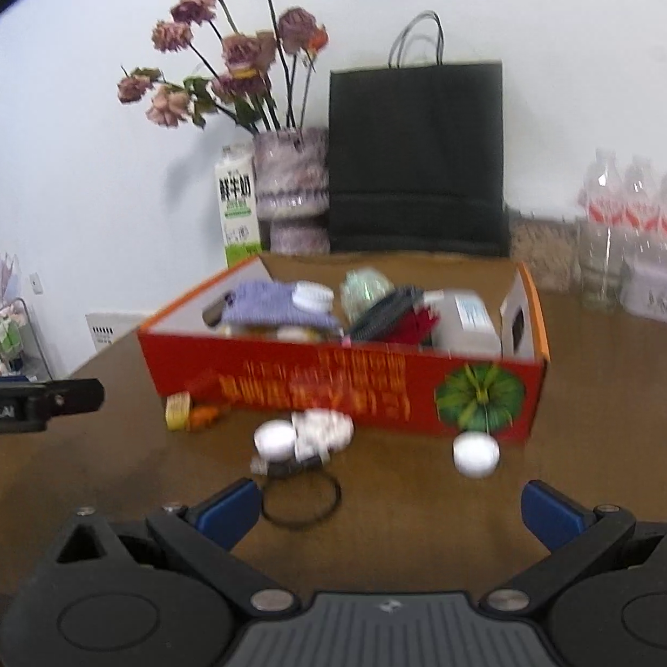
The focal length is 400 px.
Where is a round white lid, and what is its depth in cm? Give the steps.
Pixel: (476, 454)
Edge pixels: (452, 455), (499, 455)
Size in pixels = 499 - 452 = 47 px
Real size ≈ 3.2 cm
Distance = focal length · real size / size in pixels = 400 · 3.2 / 47 = 27.2 cm
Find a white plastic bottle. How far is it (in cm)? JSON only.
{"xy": [470, 321], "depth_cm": 29.3}
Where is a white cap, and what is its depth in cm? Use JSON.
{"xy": [313, 295], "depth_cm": 37.4}
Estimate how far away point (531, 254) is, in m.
0.522
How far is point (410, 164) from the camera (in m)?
0.500
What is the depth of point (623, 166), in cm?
48.4
